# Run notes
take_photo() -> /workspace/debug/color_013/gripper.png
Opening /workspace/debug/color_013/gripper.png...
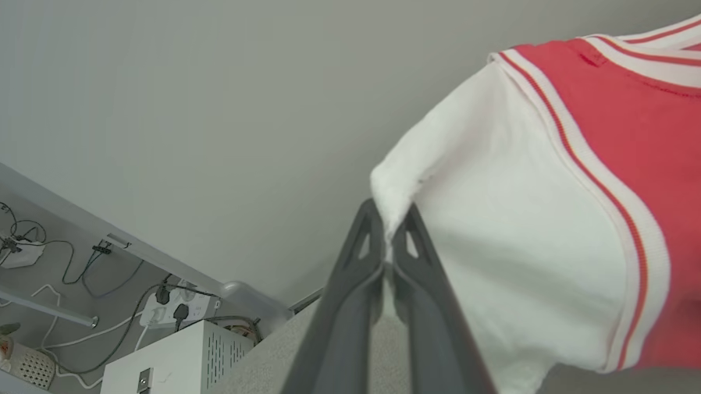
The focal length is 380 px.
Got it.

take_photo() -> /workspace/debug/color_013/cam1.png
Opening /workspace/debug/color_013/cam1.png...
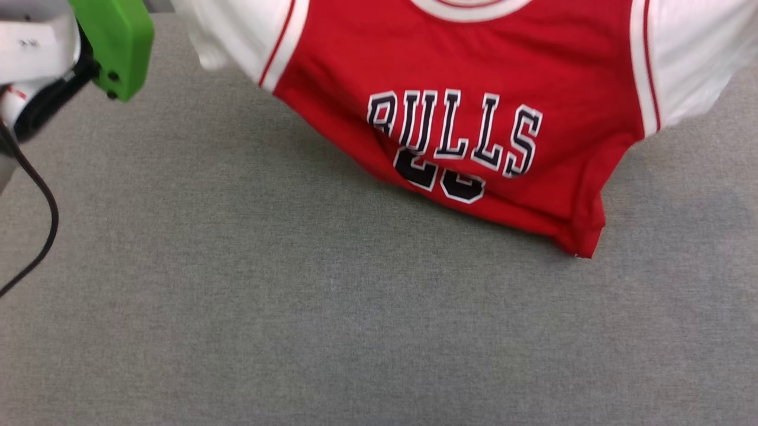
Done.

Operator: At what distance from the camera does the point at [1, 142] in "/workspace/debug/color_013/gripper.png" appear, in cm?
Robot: 39.5 centimeters
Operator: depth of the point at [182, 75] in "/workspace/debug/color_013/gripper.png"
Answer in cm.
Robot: 40.7 centimeters
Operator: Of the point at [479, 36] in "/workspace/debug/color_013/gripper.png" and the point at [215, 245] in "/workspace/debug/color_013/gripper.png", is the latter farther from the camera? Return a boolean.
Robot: true
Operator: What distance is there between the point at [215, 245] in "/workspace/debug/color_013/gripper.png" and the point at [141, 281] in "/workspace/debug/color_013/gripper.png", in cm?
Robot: 74.1 centimeters
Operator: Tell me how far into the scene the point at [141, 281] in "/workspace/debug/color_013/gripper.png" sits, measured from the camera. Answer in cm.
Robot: 117.7 centimeters
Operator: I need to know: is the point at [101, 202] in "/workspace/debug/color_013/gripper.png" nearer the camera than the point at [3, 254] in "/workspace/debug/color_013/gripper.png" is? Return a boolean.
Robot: true
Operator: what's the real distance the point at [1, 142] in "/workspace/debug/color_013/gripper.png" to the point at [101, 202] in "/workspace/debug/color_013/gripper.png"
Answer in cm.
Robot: 11.8 centimeters
